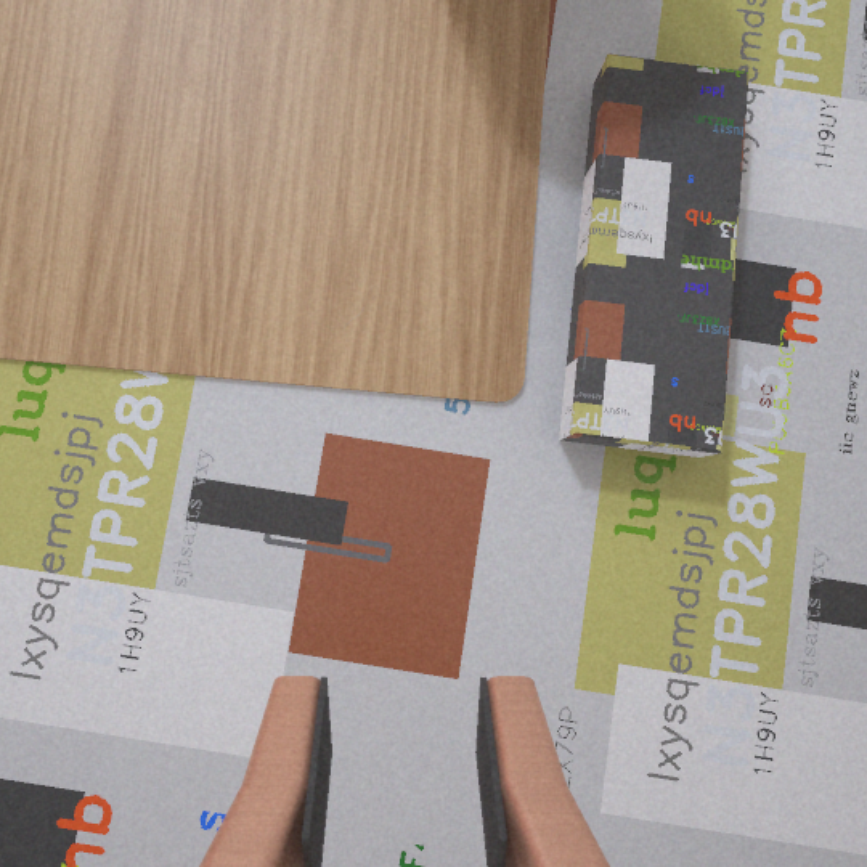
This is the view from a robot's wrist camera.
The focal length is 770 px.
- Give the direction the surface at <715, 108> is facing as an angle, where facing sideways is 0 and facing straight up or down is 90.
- 90°
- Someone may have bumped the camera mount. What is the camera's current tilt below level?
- 82°
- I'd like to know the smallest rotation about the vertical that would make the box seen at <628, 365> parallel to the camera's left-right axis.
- 83°
